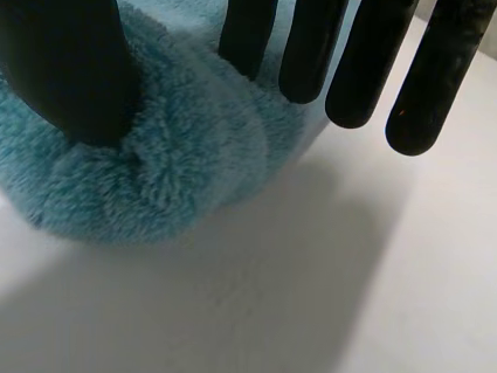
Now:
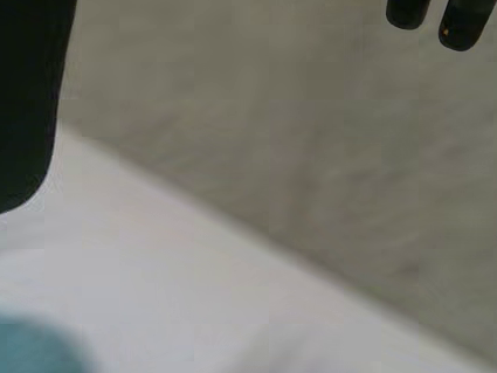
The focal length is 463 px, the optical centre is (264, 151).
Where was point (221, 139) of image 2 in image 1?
out of view
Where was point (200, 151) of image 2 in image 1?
out of view
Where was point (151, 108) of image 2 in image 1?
out of view
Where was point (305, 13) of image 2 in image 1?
out of view
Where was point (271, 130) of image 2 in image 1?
out of view
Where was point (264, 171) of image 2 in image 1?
out of view
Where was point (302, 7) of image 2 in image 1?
out of view
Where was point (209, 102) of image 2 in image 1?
out of view
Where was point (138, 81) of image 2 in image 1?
out of view
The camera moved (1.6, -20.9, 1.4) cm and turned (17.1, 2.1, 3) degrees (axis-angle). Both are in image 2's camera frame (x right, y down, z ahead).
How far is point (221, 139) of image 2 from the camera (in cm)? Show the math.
Same point in image 1: out of view, so can't triangulate
Estimated depth ≈ 70.1 cm
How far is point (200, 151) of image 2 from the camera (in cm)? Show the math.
Same point in image 1: out of view, so can't triangulate
Estimated depth ≈ 71.8 cm
